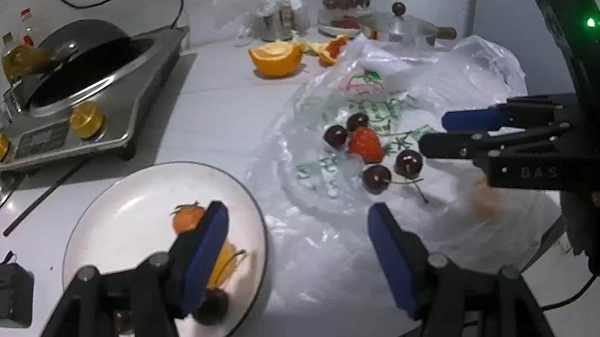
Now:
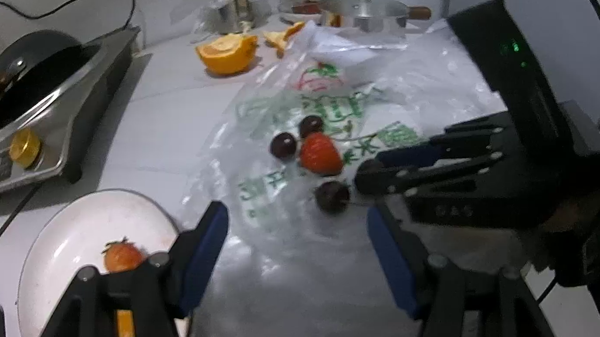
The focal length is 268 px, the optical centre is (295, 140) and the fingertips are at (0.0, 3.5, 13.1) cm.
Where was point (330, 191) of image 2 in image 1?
[377, 172]
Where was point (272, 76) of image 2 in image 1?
[327, 78]
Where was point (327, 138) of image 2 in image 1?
[372, 132]
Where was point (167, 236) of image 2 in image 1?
[240, 201]
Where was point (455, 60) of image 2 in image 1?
[476, 74]
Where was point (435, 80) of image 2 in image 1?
[459, 91]
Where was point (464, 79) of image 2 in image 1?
[483, 91]
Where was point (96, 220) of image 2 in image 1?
[157, 191]
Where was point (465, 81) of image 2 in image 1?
[484, 92]
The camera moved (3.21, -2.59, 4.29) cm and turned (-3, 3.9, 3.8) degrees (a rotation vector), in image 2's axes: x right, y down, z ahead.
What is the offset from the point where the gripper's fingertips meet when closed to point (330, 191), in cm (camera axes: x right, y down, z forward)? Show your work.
In image 1: (377, 172)
Lens distortion: small
Without the rotation = (377, 172) rotated by (3, -3.9, -3.8) degrees = (359, 153)
Shift in y = 153 - 191 = -38 px
Pixels from centre = 153 - 140 = 13 px
Depth = (focal length * move down - pixels from centre * move ahead) / shift = (268 * (-2.59) - 13 * 4.29) / (-38) = (-694.12 - 55.77) / (-38) = -749.89 / (-38) = 19.7 cm
Right of the camera ≈ 2.6 cm
Down from the camera ≈ 3.9 cm
Offset = (right, down, depth) - fingertips = (2.6, 3.9, 19.7) - (0.0, 3.5, 13.1) = (2.6, 0.4, 6.6) cm
Would closing now pinch that exact spot? no
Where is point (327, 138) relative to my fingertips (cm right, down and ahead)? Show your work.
In image 1: (372, 132)
Lens distortion: too large to triangulate
Depth by eye ≈ 22.8 cm
Right of the camera = (x - centre x) * depth / focal length = (327 - 295) * 22.8 / 268 = 2.7 cm
Down from the camera = (y - centre y) * depth / focal length = (138 - 140) * 22.8 / 268 = -0.2 cm
Offset = (right, down, depth) - fingertips = (2.7, -0.2, 22.8) - (0.0, 3.5, 13.1) = (2.7, -3.7, 9.7) cm
Would closing now pinch that exact spot? no
